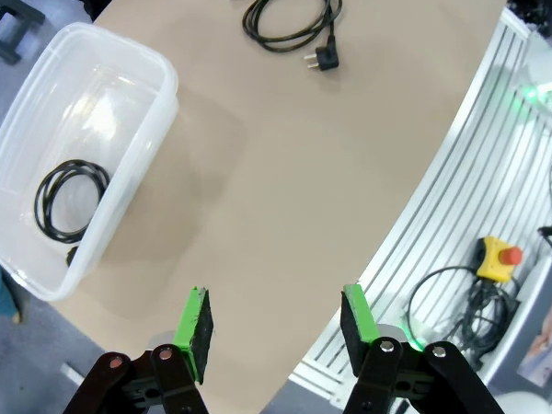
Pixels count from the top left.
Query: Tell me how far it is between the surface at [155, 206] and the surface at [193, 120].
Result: Approximately 135 mm.
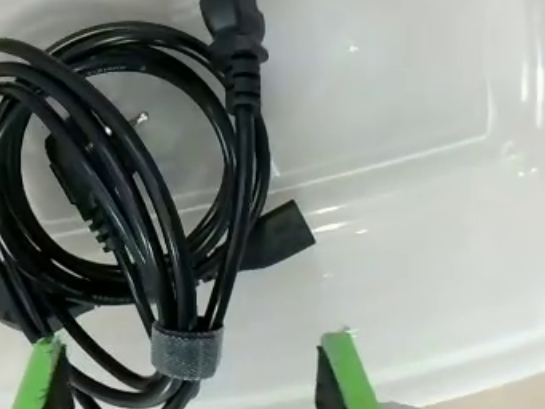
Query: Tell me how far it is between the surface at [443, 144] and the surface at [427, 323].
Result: Approximately 93 mm.
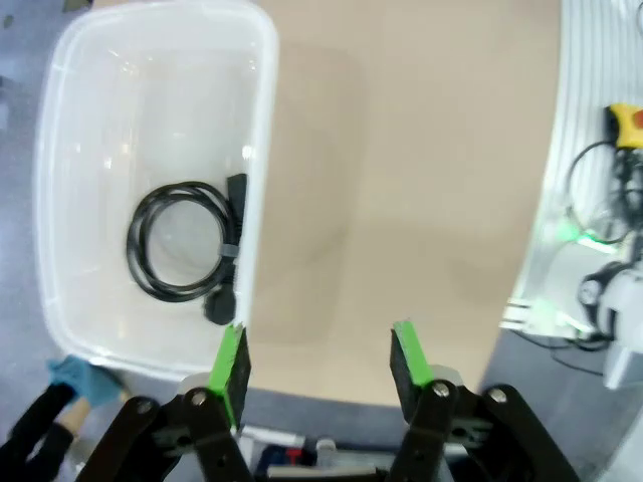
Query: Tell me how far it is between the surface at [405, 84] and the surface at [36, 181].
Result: Approximately 389 mm.
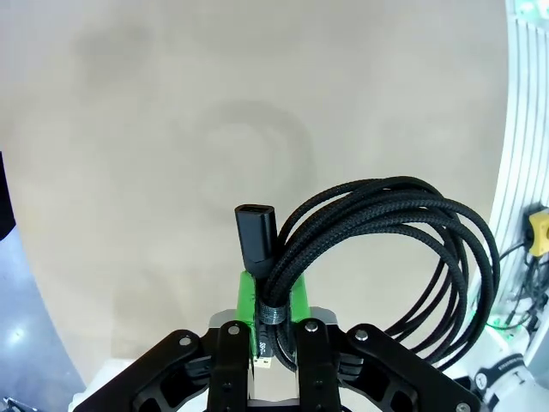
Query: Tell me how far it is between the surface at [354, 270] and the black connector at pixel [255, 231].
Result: Approximately 238 mm.
